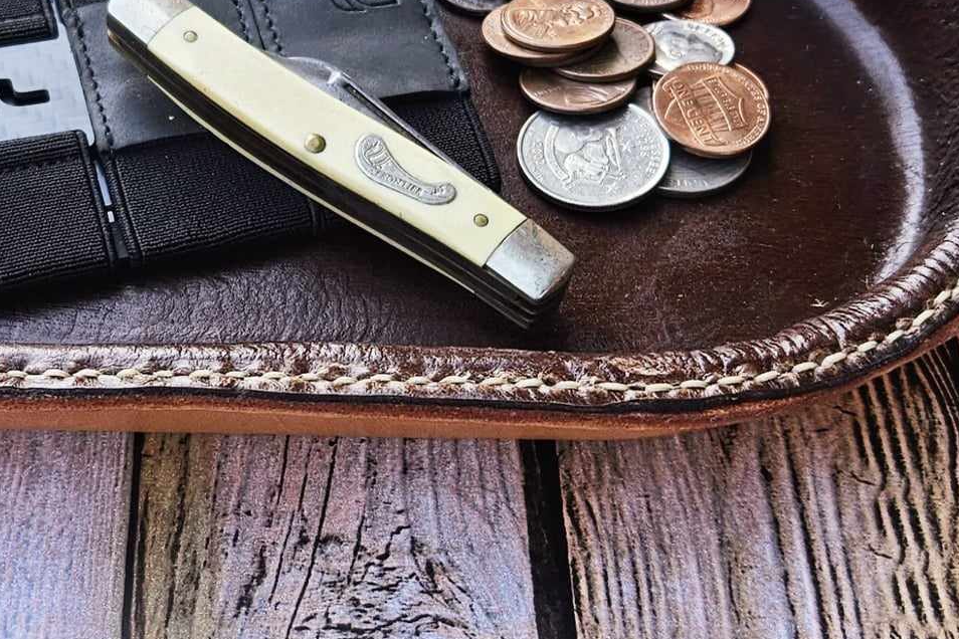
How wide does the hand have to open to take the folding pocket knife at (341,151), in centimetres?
Looks like 1.6 centimetres.

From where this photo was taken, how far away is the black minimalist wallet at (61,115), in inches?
About 13.7 inches from the camera.

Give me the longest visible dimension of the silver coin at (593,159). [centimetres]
Roughly 2.3 centimetres at its longest.

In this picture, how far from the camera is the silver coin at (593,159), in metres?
It's roughly 0.352 metres from the lens.

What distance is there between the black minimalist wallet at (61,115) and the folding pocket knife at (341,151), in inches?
Roughly 1.7 inches.

